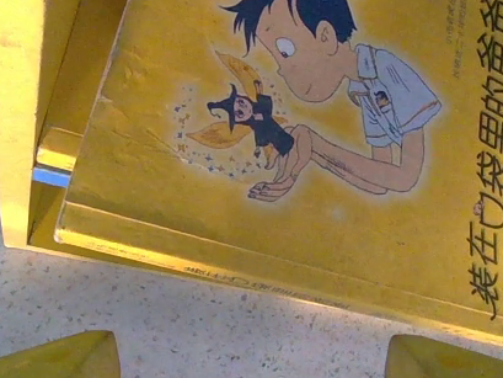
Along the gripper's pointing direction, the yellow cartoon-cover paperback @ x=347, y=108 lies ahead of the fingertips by 9 centimetres.
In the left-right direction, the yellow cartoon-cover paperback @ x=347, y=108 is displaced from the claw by 3 centimetres right.
